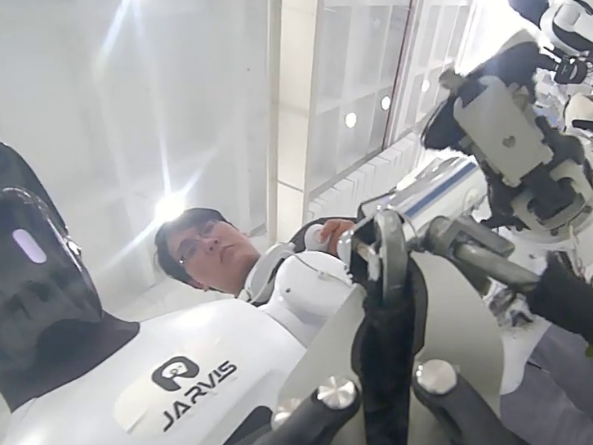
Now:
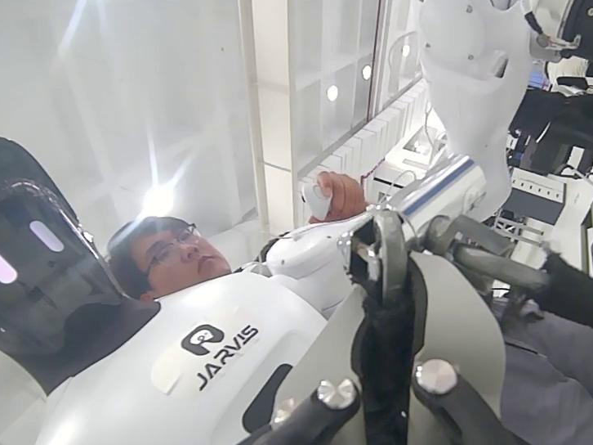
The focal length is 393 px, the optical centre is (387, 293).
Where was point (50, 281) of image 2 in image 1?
[28, 292]
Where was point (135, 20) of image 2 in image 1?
[166, 35]
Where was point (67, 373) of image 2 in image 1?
[32, 393]
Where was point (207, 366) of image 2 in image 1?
[176, 404]
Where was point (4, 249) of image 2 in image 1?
out of view
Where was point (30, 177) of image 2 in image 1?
[22, 183]
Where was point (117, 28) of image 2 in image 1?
[147, 40]
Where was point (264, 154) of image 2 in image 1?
[278, 173]
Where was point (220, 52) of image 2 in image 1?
[245, 73]
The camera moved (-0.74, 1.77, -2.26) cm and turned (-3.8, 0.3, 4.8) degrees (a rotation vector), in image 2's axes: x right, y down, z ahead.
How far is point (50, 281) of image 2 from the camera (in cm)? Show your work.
In image 1: (28, 292)
Lens distortion: too large to triangulate
Depth by eye: about 38.2 cm
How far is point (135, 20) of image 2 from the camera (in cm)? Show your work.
In image 1: (166, 35)
Lens distortion: too large to triangulate
Depth by eye: about 314.8 cm
